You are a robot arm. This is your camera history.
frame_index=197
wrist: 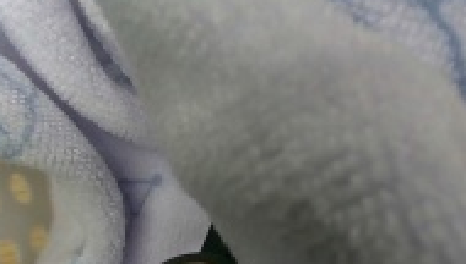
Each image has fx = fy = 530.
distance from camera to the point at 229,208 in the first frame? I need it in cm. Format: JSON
{"estimate_cm": 7.1}
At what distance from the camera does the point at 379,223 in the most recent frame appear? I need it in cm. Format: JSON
{"estimate_cm": 5.7}
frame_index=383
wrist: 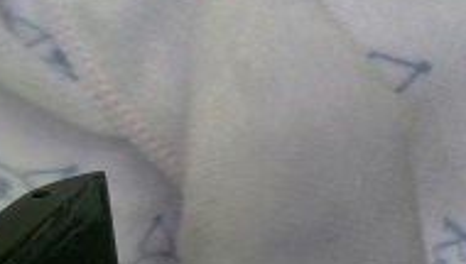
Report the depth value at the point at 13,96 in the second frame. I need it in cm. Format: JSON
{"estimate_cm": 11.6}
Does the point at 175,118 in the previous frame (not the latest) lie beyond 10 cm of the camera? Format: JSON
{"estimate": false}
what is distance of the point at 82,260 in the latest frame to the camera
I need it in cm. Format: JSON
{"estimate_cm": 8.3}
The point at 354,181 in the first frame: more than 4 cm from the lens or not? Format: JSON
{"estimate": true}
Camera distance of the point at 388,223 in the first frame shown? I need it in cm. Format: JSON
{"estimate_cm": 5.6}
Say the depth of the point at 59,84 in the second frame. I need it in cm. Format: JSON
{"estimate_cm": 10.3}
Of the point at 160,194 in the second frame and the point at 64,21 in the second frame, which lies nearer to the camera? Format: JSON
{"estimate": "point at 64,21 in the second frame"}
